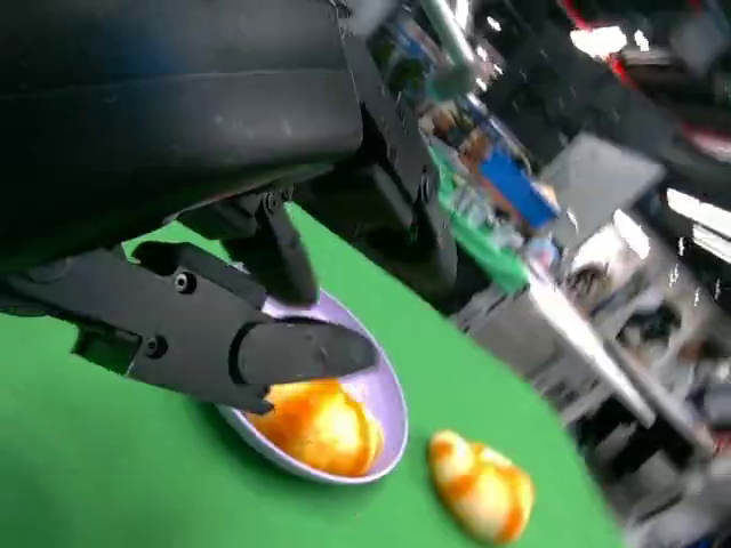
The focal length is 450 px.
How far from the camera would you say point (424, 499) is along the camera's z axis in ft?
1.165

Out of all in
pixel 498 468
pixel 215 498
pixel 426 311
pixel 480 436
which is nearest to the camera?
pixel 215 498

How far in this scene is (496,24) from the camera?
15.098 ft

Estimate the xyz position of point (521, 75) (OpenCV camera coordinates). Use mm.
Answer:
(755, -1012, 2254)

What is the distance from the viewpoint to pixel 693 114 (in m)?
4.448

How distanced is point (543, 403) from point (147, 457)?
27.45 inches

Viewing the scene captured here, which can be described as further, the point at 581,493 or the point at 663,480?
the point at 663,480

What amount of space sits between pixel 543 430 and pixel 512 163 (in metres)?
0.675

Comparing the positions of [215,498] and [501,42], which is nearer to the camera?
[215,498]

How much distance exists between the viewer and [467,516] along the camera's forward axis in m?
0.356

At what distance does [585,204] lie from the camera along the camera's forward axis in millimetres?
1456

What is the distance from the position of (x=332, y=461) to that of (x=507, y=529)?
0.589 feet

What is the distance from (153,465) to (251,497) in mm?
57

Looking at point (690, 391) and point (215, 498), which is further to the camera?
point (690, 391)

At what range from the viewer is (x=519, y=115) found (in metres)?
2.262

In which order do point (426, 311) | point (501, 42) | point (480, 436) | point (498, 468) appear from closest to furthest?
point (498, 468) < point (480, 436) < point (426, 311) < point (501, 42)

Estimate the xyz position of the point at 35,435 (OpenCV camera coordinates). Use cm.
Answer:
(-14.8, 7.1, 19.6)

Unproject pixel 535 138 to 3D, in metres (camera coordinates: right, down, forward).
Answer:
(0.810, -0.682, 2.221)

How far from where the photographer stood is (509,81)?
2.285m

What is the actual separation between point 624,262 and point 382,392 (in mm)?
5078

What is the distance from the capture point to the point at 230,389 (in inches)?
4.15

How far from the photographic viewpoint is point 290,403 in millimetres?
276

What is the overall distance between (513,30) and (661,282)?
3096 millimetres
